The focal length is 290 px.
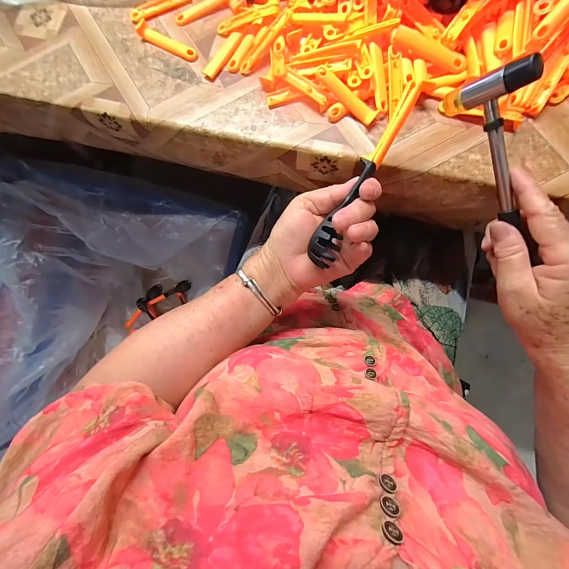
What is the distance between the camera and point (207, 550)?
135mm

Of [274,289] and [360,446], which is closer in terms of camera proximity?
[360,446]

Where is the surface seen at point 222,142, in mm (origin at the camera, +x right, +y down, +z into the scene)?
(-71, -161, 326)

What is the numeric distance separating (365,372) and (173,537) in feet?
0.61

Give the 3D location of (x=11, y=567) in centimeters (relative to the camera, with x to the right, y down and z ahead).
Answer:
(-10.6, 11.0, 11.1)

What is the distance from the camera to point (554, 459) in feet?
0.85

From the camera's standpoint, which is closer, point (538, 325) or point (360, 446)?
point (360, 446)

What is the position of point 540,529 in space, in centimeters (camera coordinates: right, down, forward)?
(16.2, 15.5, 18.2)

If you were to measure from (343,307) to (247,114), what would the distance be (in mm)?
252

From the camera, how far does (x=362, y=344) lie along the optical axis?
289 millimetres

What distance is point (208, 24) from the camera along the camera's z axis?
339 mm

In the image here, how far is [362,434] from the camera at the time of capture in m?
0.20

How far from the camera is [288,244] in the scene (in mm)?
264

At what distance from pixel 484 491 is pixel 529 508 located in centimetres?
2.4

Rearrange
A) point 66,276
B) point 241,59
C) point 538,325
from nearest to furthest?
point 538,325 → point 241,59 → point 66,276

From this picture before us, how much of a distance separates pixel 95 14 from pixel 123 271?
2.452 ft

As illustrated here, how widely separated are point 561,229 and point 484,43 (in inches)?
8.43

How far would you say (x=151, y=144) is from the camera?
37.0cm

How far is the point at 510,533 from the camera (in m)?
0.18

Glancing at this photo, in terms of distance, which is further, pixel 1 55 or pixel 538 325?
pixel 1 55

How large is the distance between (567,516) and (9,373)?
1.05 m

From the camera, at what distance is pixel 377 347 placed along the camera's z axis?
293 millimetres

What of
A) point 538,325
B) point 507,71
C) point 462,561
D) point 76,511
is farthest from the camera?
point 538,325
